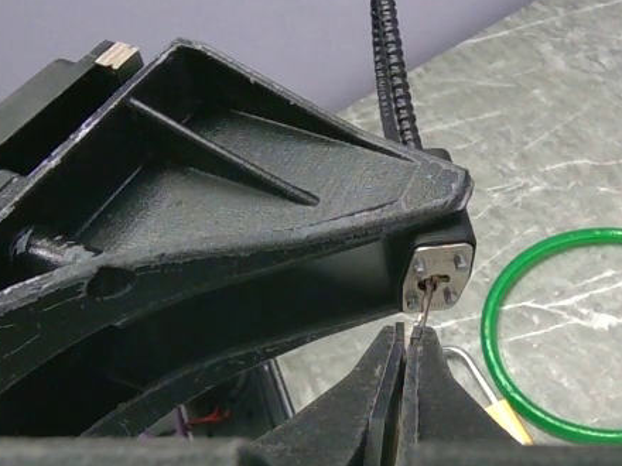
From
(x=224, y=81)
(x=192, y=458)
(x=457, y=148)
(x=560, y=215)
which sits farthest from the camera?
(x=457, y=148)

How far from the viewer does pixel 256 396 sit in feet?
1.793

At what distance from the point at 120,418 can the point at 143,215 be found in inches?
2.16

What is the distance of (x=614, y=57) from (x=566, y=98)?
0.072 m

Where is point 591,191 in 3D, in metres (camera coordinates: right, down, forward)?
(0.255, -0.039, 0.526)

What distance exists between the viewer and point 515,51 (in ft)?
2.199

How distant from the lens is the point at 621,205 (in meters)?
0.505

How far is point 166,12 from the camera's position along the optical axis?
642 mm

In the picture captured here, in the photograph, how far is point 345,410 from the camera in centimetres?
9.0

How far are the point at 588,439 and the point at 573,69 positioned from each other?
394 mm

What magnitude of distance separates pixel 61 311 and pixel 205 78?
0.222 feet

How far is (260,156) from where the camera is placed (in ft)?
0.514

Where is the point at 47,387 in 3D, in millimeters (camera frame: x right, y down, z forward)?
(-63, 38, 161)

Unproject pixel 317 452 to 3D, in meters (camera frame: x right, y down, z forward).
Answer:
(0.001, 0.026, 0.073)

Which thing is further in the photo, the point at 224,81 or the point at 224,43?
the point at 224,43

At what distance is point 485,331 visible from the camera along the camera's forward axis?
48.8 centimetres

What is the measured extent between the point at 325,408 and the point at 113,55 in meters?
0.111

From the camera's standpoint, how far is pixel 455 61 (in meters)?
0.701

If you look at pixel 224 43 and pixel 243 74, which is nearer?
pixel 243 74

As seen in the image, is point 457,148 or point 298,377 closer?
point 298,377

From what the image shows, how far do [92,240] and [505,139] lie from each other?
0.528 metres

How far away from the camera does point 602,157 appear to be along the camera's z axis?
540 mm

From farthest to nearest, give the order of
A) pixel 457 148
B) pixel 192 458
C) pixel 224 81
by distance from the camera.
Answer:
pixel 457 148, pixel 224 81, pixel 192 458
